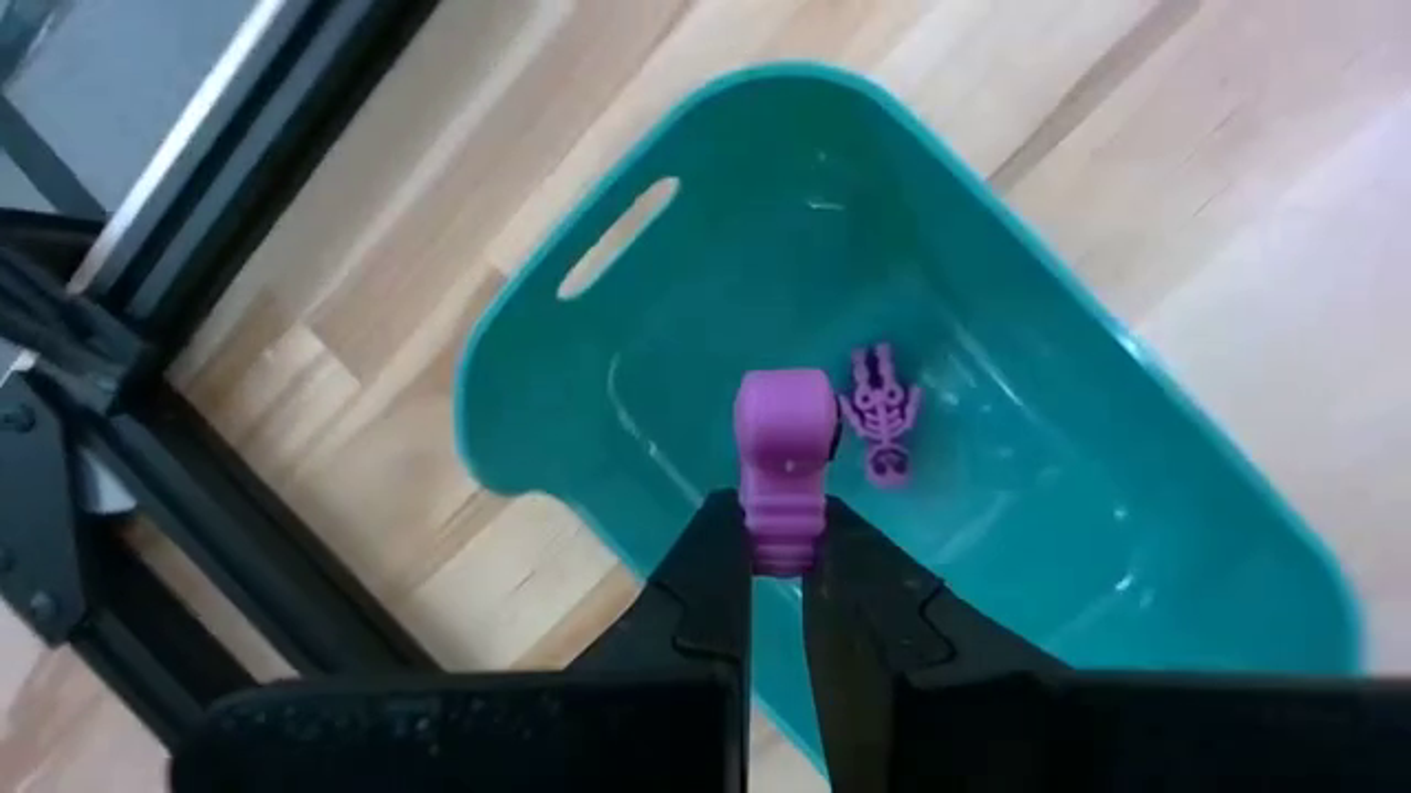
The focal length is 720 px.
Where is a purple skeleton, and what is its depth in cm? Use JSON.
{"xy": [878, 408], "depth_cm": 17.0}
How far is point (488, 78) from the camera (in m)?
0.188
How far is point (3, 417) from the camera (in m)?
0.202
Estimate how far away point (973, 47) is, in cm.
16.6
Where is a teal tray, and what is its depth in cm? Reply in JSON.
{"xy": [1090, 514], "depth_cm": 17.3}
